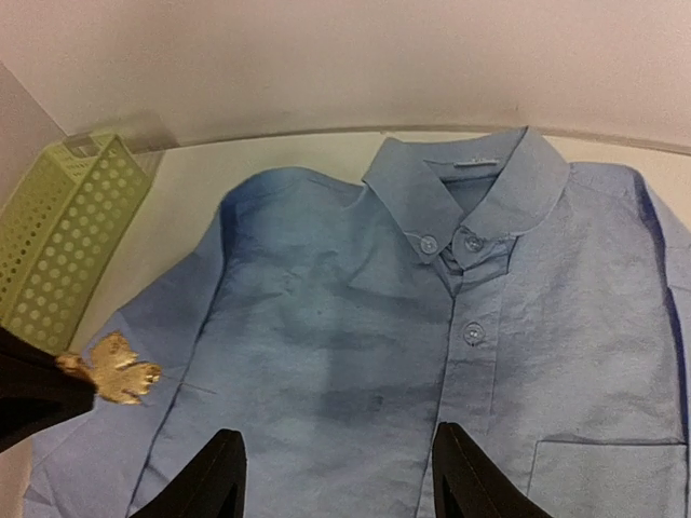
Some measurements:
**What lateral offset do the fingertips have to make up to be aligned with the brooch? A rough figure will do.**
left by 0.09 meters

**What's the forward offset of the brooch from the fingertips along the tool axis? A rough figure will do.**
about 0.04 meters

